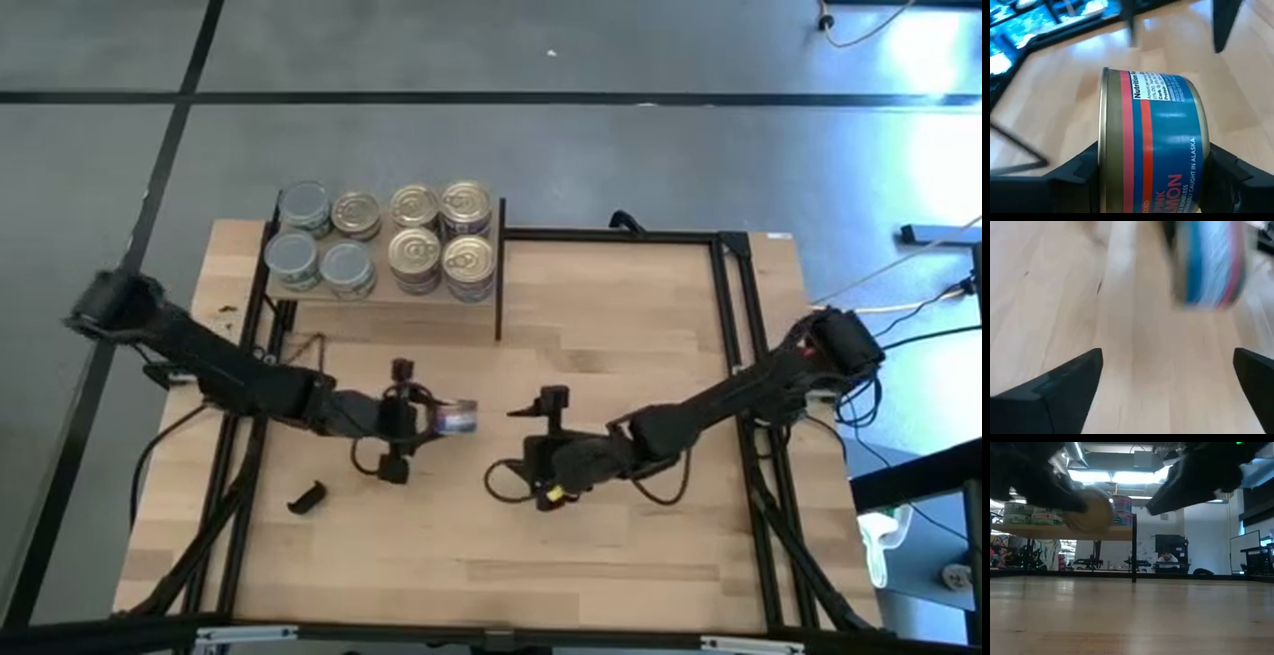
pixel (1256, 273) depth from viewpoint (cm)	44.0
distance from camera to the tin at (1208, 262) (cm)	12.0
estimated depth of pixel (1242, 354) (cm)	9.3
